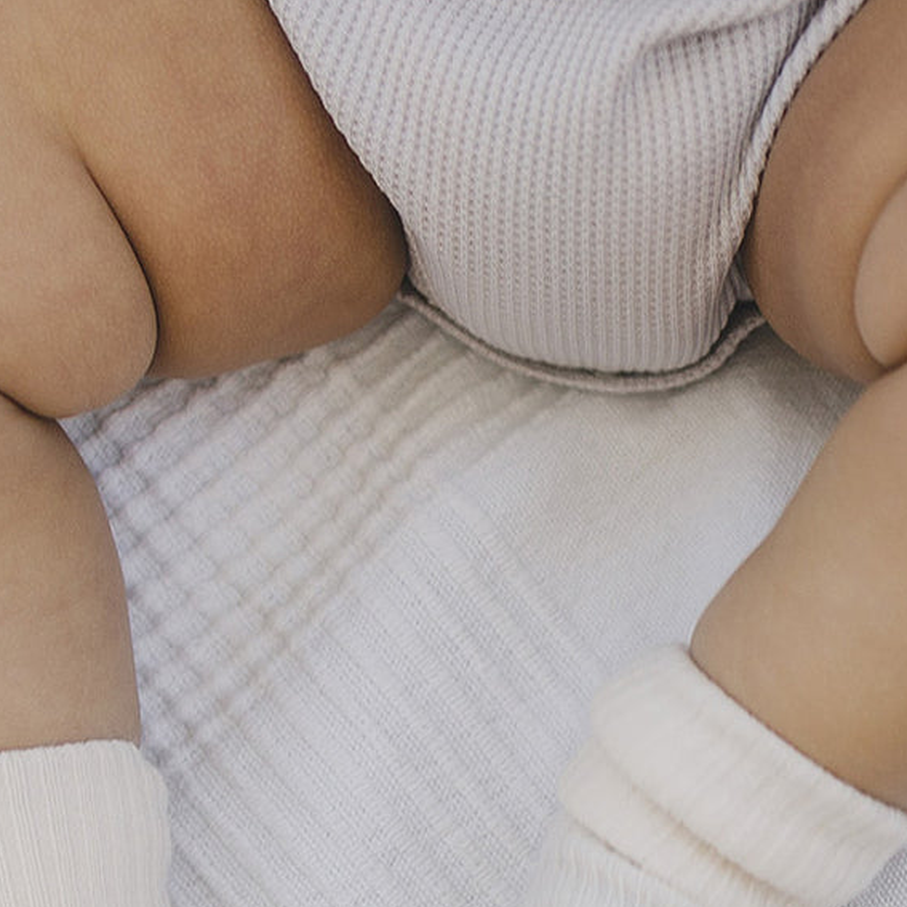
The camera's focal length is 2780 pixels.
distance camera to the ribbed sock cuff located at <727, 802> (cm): 45.3
